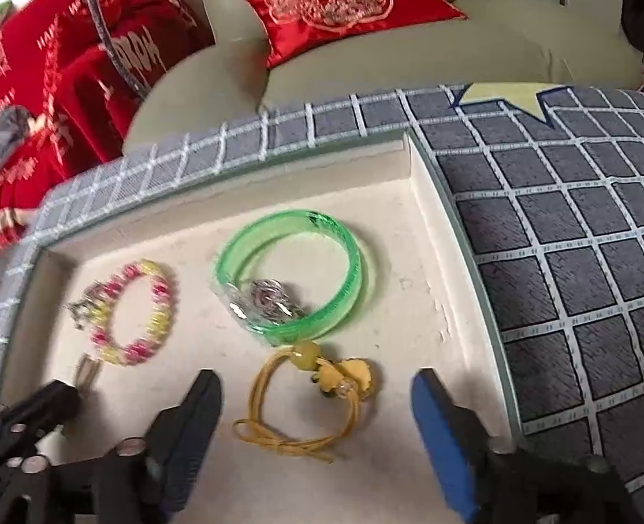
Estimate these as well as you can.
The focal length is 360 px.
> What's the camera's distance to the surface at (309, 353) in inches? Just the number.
5.9
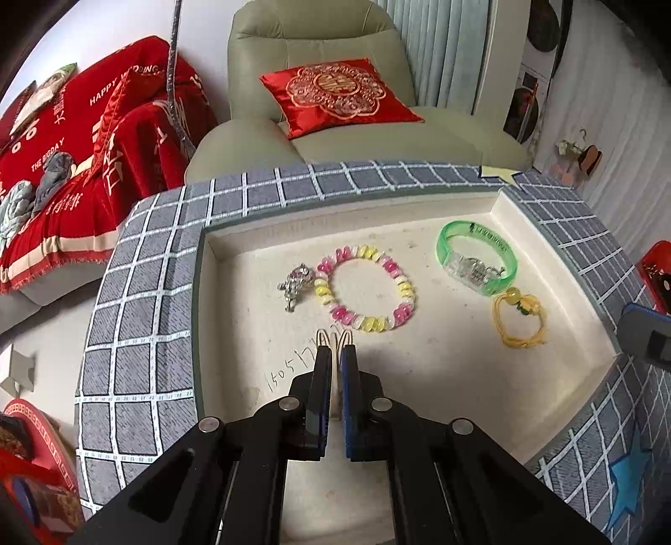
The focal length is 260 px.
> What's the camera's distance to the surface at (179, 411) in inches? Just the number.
4.9
